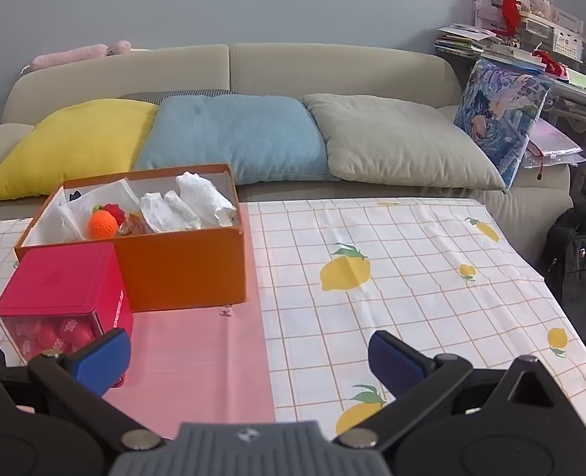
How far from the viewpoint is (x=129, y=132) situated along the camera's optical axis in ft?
2.616

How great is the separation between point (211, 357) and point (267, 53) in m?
1.229

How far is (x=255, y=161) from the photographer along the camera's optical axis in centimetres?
74.1

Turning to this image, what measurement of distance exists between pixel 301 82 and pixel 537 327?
3.836ft

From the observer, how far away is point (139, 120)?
0.861 meters

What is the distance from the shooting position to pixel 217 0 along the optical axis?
4.182ft

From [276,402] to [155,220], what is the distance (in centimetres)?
27.9

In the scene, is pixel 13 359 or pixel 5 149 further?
pixel 5 149

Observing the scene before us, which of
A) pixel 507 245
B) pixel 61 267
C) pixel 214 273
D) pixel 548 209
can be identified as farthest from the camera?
pixel 548 209

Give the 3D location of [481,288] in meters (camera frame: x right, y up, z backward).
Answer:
(0.298, -0.076, -0.527)

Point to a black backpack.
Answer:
(578, 258)

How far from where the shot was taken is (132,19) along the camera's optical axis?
124.9cm

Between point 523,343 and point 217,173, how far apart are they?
0.538 m

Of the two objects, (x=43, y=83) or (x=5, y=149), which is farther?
(x=43, y=83)

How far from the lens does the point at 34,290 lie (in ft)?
1.001

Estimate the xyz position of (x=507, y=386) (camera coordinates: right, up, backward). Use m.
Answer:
(0.050, -0.033, -0.070)

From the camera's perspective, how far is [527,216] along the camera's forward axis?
89.3 centimetres

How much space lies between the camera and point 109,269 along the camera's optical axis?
35.9cm

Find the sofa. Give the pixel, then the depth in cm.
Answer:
(232, 75), 128.4 cm
